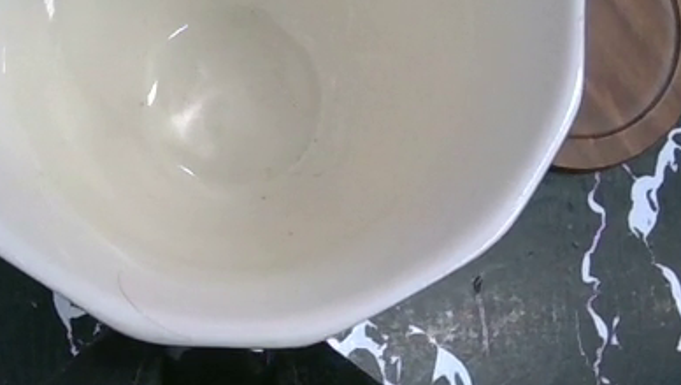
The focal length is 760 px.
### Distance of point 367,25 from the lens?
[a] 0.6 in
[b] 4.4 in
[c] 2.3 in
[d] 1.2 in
b

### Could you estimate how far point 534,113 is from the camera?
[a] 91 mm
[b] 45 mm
a

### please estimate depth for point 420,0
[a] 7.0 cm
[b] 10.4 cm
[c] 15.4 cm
b

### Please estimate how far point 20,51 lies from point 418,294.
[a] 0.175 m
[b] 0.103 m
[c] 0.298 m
a

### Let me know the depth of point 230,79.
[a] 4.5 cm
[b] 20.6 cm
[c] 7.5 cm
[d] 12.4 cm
d

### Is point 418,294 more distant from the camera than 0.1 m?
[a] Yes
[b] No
a

